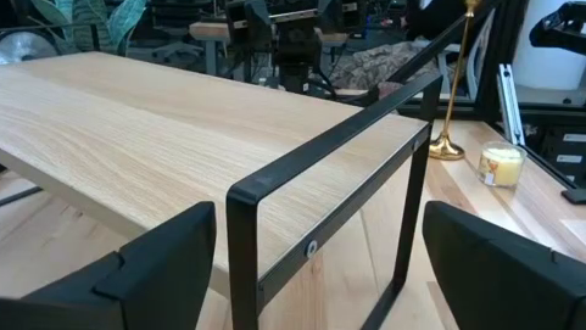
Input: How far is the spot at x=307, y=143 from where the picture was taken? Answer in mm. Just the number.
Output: 151
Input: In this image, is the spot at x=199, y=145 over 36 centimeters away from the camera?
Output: No
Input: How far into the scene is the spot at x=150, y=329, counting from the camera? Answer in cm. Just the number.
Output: 6.8
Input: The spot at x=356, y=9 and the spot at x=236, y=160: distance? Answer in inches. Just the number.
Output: 16.8
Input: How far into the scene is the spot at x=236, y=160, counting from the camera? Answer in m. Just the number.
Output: 0.197
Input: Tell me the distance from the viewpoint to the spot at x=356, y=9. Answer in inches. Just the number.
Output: 21.5
